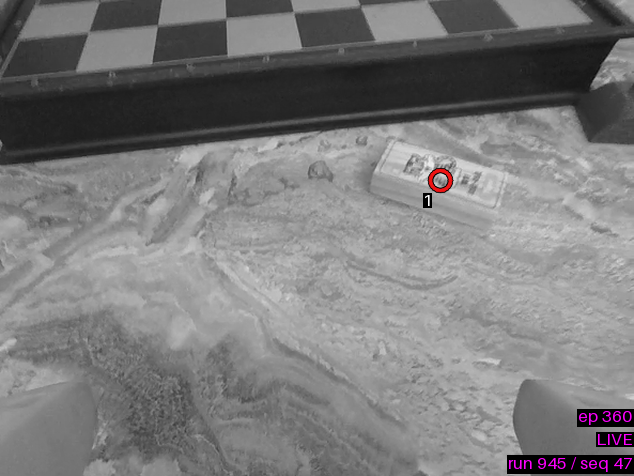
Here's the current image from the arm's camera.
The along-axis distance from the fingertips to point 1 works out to 5.0 in.
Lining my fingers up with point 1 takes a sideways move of 2.6 in to the right.
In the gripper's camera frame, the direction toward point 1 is up.
